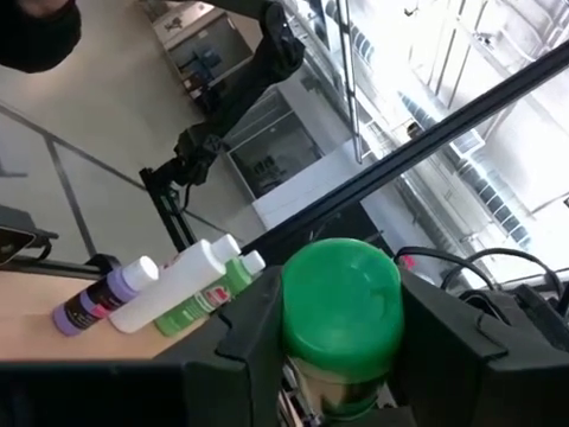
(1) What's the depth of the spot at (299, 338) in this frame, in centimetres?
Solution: 9
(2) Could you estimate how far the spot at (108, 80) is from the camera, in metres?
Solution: 3.91
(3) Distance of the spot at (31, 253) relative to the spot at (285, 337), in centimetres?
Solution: 39
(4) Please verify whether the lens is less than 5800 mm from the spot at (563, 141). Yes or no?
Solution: Yes.
